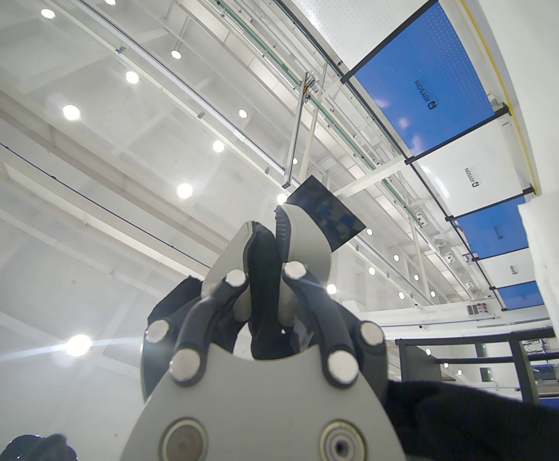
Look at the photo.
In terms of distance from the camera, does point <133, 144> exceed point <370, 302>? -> no
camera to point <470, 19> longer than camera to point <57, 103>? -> no
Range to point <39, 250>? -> roughly 8.0 feet
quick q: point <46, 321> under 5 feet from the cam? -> no
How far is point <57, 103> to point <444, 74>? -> roughly 15.5 feet
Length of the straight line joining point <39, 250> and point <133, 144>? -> roughly 6.0 feet
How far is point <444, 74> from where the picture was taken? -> roughly 6.7 feet
